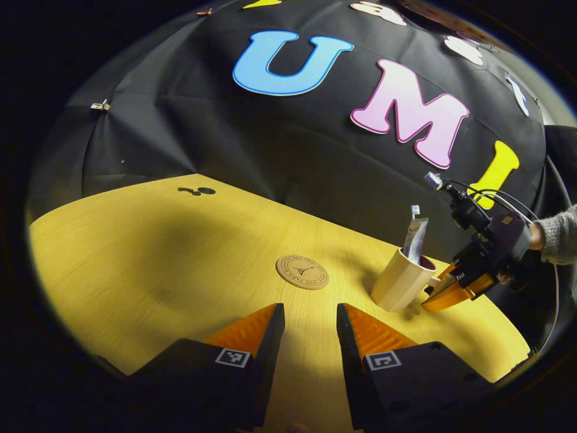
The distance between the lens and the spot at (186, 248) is 26.3 cm.
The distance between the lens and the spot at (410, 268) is 22.9 cm.
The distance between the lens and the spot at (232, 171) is 61.8 cm.
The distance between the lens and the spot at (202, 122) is 51.0 cm.
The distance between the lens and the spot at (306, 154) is 52.9 cm.
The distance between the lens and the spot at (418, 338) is 18.4 cm.
